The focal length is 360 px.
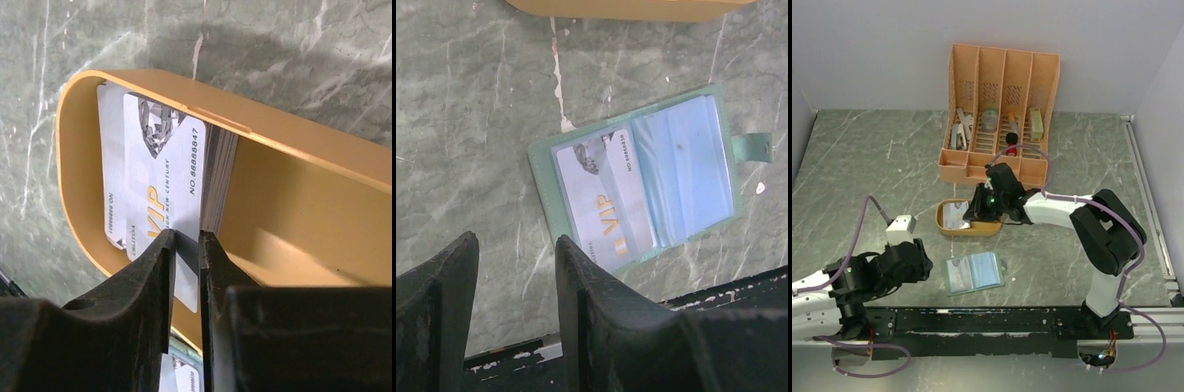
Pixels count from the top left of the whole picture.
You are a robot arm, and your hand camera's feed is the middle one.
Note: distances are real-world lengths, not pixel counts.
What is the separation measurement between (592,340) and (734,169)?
0.266 m

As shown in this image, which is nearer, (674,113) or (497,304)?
(497,304)

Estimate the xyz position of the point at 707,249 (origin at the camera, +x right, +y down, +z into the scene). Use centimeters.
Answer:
(8.8, 4.2, 30.0)

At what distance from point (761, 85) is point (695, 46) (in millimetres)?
70

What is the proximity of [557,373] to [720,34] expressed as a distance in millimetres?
271

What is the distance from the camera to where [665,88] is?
266 millimetres

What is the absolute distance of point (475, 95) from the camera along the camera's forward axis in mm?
202

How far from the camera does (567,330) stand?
103 millimetres

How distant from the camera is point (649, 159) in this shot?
25.2cm

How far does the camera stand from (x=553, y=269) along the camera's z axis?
9.31 inches

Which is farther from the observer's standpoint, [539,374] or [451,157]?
[539,374]

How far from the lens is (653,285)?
0.911ft

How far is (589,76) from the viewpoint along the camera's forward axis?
0.236m

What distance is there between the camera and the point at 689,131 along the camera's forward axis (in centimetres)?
26.2

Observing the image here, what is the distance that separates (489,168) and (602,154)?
0.236 ft

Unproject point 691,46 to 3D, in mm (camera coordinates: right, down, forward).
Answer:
(70, -108, 274)

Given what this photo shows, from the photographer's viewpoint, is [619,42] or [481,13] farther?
[619,42]
